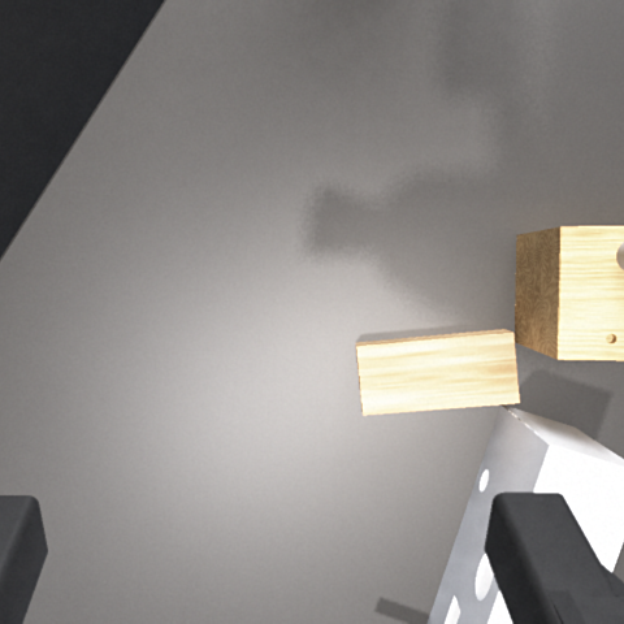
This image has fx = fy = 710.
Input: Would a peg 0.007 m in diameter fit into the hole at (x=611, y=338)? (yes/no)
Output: no
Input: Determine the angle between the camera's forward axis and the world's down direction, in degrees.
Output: 4
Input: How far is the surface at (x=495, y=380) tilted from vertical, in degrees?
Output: 90
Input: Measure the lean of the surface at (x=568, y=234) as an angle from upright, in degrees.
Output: 88
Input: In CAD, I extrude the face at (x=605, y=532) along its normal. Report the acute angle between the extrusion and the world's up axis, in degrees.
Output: 0
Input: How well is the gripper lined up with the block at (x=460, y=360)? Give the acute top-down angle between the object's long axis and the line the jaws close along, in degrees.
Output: 5
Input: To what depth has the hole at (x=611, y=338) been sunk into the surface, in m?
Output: 0.004
